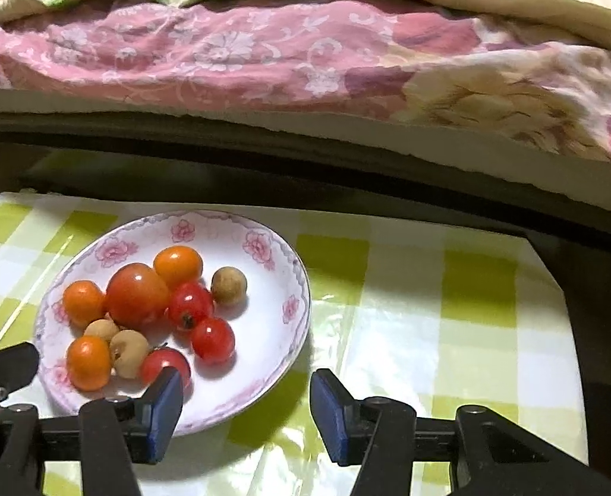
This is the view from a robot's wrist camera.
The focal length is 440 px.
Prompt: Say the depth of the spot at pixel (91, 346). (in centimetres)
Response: 23 centimetres.

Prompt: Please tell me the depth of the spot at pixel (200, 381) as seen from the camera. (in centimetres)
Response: 25 centimetres.

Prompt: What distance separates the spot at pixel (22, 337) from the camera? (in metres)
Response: 0.27 metres.

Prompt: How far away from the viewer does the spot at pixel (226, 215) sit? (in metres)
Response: 0.32 metres.

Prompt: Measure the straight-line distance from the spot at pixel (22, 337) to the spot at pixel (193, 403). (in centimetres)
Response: 15 centimetres.

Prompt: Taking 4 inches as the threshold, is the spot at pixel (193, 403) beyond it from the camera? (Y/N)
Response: Y.

